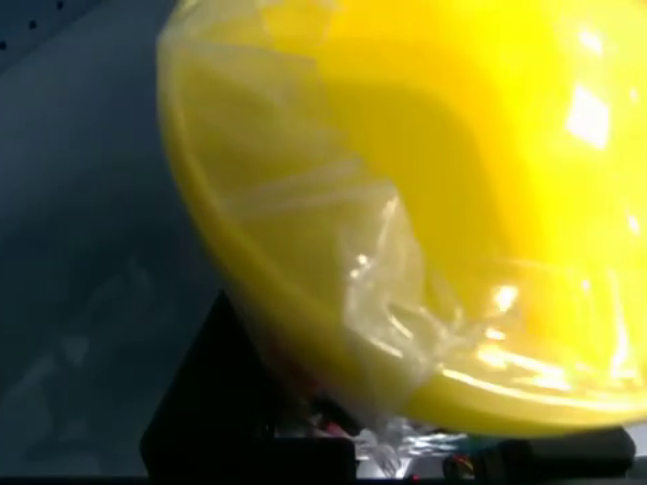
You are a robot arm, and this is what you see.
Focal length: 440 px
Which sits in front relative to the camera, the spot at (74,346) or the spot at (64,187)? Use a full sentence.
Of the spot at (74,346) and the spot at (64,187), the lower depth value goes to the spot at (74,346).
Give me the range from the camera to the spot at (119,249). No need to be exact. Use a full sentence.
The spot at (119,249) has a depth from the camera of 0.26 m.
How far does the camera sit from the spot at (132,266)? No need to be exact. Use a full sentence.
Looking through the camera, the spot at (132,266) is about 0.25 m away.
How far away from the viewer does the spot at (2,307) sit? No need to be exact. Answer in a sentence.
The distance between the camera and the spot at (2,307) comes out to 0.23 m.
Any idea how far the spot at (2,279) is from the spot at (119,249)? No need to be exact. Use a full sentence.
The actual distance between the spot at (2,279) and the spot at (119,249) is close to 0.06 m.
Depth reading at the spot at (2,279)? No need to be exact. Tell me briefly.
The spot at (2,279) is at a depth of 0.24 m.
